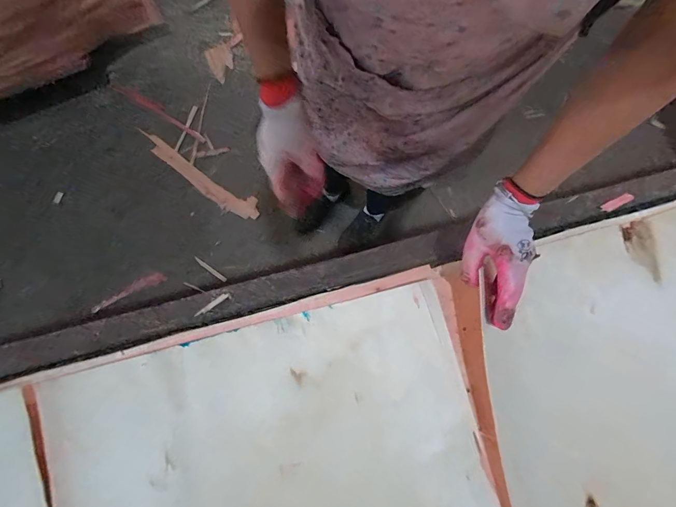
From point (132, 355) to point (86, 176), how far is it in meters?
1.223

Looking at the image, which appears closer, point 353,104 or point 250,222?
point 353,104

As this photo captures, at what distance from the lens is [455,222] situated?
1378mm

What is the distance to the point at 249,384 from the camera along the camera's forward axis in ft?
1.837

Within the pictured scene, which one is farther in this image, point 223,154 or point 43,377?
point 223,154

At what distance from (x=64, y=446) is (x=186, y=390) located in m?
0.183

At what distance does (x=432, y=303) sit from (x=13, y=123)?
1.651 meters

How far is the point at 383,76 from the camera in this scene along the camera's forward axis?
0.451 metres

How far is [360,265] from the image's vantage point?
0.634 metres

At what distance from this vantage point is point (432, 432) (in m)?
0.545

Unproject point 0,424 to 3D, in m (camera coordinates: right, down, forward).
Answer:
(-0.504, 0.255, 0.521)

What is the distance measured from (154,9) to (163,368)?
1574mm

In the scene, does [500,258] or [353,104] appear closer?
[500,258]

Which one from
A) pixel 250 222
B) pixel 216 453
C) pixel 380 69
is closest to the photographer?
pixel 380 69

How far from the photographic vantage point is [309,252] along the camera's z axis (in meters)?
1.398

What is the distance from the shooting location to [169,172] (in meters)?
1.425

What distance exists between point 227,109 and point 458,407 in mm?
1455

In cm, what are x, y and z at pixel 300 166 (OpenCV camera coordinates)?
(-5.3, -12.5, 50.1)

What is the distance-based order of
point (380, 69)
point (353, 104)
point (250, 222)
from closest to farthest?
point (380, 69)
point (353, 104)
point (250, 222)

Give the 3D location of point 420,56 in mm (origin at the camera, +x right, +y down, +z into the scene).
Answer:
(86, -207, 367)

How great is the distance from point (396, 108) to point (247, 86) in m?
1.221

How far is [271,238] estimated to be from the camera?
139.4 cm

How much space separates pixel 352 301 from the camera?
0.591 meters
